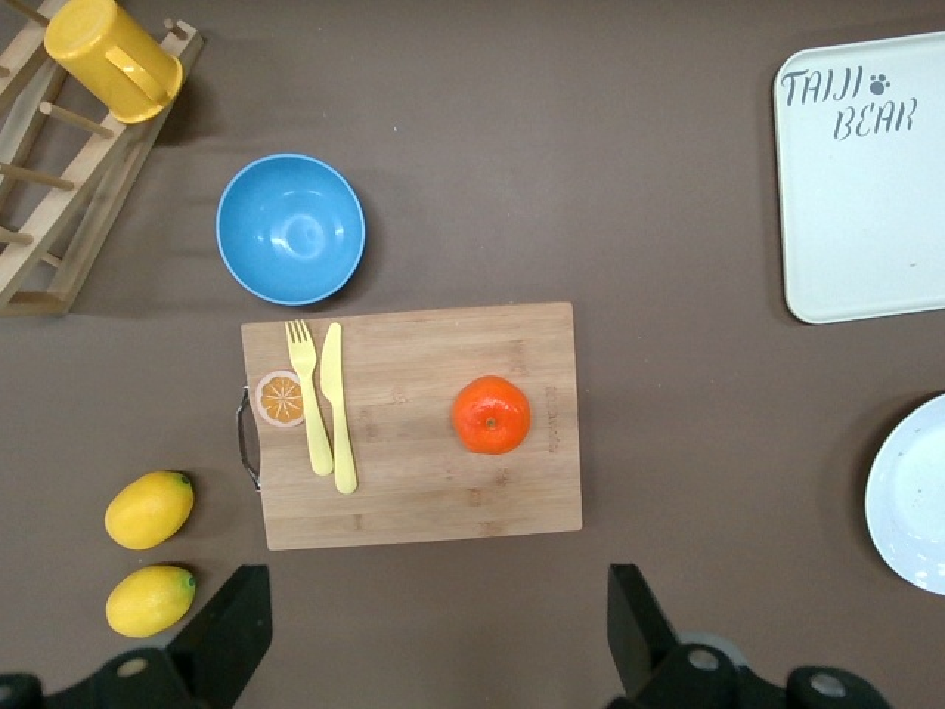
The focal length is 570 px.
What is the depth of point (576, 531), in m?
0.607
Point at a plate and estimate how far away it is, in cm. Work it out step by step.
Location: (907, 473)
Edges: (905, 420), (905, 578)
Size in pixels = 578 − 420 = 158 px
Actual size ≈ 17.1 cm
Depth = focal length × actual size ÷ size in pixels = 570 × 17.1 ÷ 158 = 61.7 cm
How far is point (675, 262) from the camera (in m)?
0.574
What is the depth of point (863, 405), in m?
0.594
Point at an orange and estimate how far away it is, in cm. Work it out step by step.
Location: (490, 406)
Edges: (490, 375), (490, 454)
Size in pixels = 454 − 375 = 79 px
Actual size ≈ 7.3 cm
Depth = focal length × actual size ÷ size in pixels = 570 × 7.3 ÷ 79 = 52.7 cm
